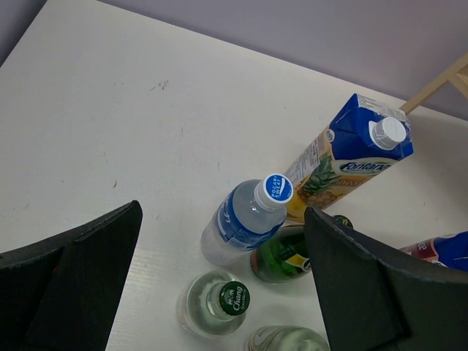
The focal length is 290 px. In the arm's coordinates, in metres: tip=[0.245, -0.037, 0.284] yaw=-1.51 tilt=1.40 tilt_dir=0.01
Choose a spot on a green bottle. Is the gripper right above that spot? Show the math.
Green bottle: pixel (280, 261)
Where the gripper would land: (165, 286)
Error right in the picture ~ 0.123 m
Error up in the picture ~ 0.024 m
Picture right, in the arm's axes = (cos(yaw), sin(yaw)) = (cos(-1.51), sin(-1.51)) = (0.061, -0.998)
Picture up, in the arm's axes = (-sin(yaw), cos(yaw)) = (0.998, 0.061)
Move = error right * picture right + error up * picture up = 0.123 * (0.061, -0.998) + 0.024 * (0.998, 0.061) = (0.031, -0.121) m
Target = tip + move = (0.245, -0.037) + (0.031, -0.121) = (0.276, -0.158) m
Distance to move = sqrt(0.031**2 + (-0.121)**2) = 0.125 m
Lined up (within 0.02 m)? 0.125 >= 0.02, so no
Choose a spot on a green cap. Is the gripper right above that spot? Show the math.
Green cap: pixel (235, 296)
Where the gripper would land: (165, 286)
Error right in the picture ~ 0.042 m
Error up in the picture ~ -0.028 m
Picture right, in the arm's axes = (cos(yaw), sin(yaw)) = (cos(-1.51), sin(-1.51)) = (0.061, -0.998)
Picture up, in the arm's axes = (-sin(yaw), cos(yaw)) = (0.998, 0.061)
Move = error right * picture right + error up * picture up = 0.042 * (0.061, -0.998) + (-0.028) * (0.998, 0.061) = (-0.025, -0.044) m
Target = tip + move = (0.245, -0.037) + (-0.025, -0.044) = (0.220, -0.081) m
Distance to move = sqrt((-0.025)**2 + (-0.044)**2) = 0.051 m
Lined up (within 0.02 m)? 0.051 >= 0.02, so no
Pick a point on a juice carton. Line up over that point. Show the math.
Juice carton: pixel (366, 139)
Where the gripper would land: (165, 286)
Error right in the picture ~ 0.161 m
Error up in the picture ~ 0.119 m
Picture right, in the arm's axes = (cos(yaw), sin(yaw)) = (cos(-1.51), sin(-1.51)) = (0.061, -0.998)
Picture up, in the arm's axes = (-sin(yaw), cos(yaw)) = (0.998, 0.061)
Move = error right * picture right + error up * picture up = 0.161 * (0.061, -0.998) + 0.119 * (0.998, 0.061) = (0.129, -0.153) m
Target = tip + move = (0.245, -0.037) + (0.129, -0.153) = (0.374, -0.190) m
Distance to move = sqrt(0.129**2 + (-0.153)**2) = 0.200 m
Already lined up (within 0.02 m)? 0.200 >= 0.02, so no
